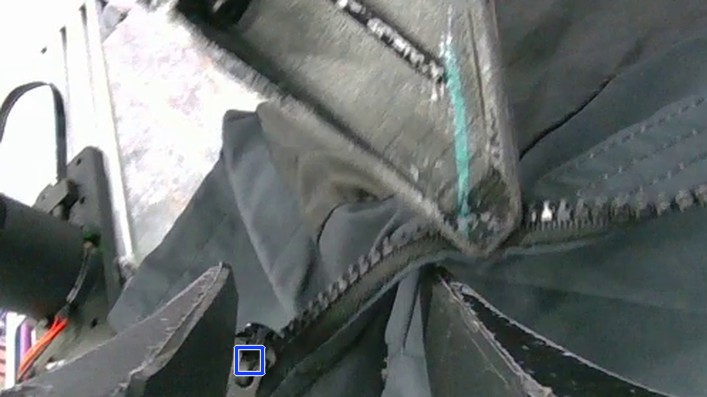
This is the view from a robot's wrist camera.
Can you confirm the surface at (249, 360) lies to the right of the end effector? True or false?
false
